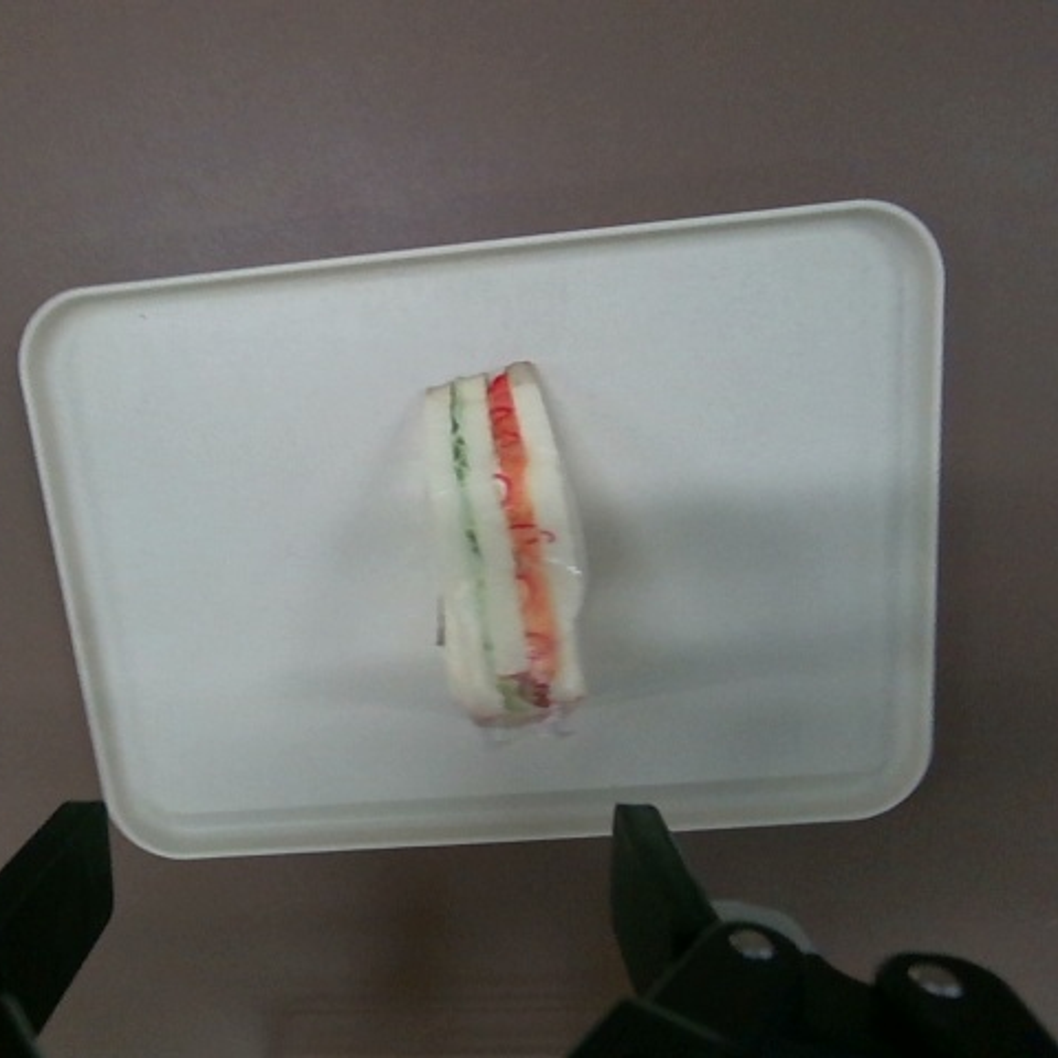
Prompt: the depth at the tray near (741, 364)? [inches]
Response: 13.9

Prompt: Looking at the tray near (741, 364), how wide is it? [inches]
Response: 10.6

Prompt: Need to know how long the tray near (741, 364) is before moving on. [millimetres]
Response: 382

